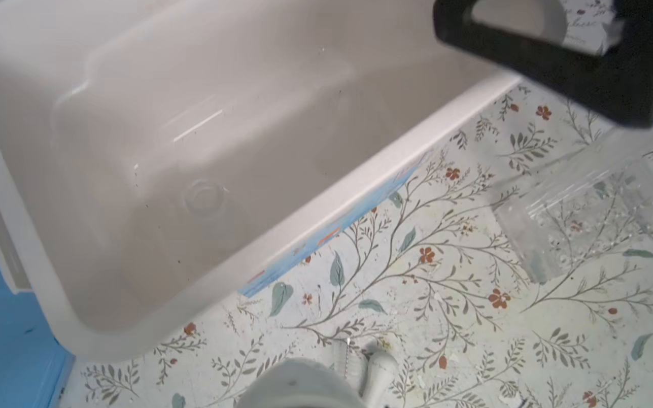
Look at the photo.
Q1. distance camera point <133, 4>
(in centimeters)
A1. 26.1 cm

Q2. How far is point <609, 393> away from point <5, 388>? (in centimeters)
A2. 53.9 cm

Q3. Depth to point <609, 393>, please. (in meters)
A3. 0.309 m

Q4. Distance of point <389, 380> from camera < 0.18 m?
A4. no

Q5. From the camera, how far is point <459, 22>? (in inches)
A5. 5.5 in

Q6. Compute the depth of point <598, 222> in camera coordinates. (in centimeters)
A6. 36.4 cm

